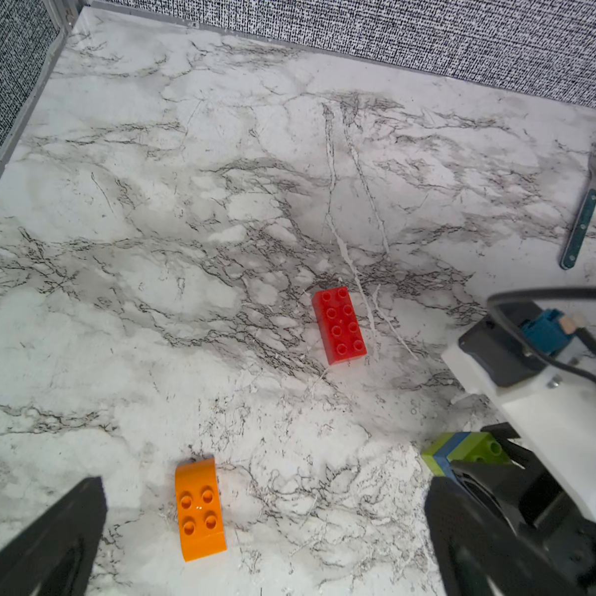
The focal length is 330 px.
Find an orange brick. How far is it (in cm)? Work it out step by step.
Position in the image: (199, 510)
Opposite edges: (177, 513), (221, 507)
Size in pixels = sqrt((221 - 177)^2 + (513 - 507)^2) = 44 px
True size: about 3.2 cm
Distance from the camera = focal length * true size / size in pixels = 330 * 3.2 / 44 = 24.0 cm
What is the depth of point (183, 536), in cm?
23.9
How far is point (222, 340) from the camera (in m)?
0.305
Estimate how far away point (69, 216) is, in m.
0.328
